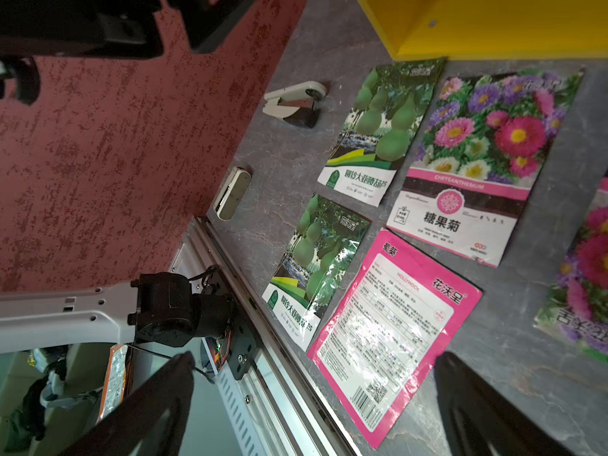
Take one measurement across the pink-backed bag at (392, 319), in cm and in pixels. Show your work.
Physical size ≈ 17.4 cm
Edge pixels: (338, 399), (433, 260)
Apparent size = sqrt((433 - 338)^2 + (399 - 260)^2) = 168 px
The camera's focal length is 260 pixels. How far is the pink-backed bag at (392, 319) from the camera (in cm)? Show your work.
Depth = focal length * physical size / apparent size = 260 * 17.4 / 168 = 26.9 cm
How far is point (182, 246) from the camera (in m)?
0.657
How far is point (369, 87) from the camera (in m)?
0.366
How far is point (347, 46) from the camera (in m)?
0.426
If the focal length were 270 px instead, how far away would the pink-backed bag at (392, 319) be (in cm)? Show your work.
Depth = focal length * physical size / apparent size = 270 * 17.4 / 168 = 28.0 cm
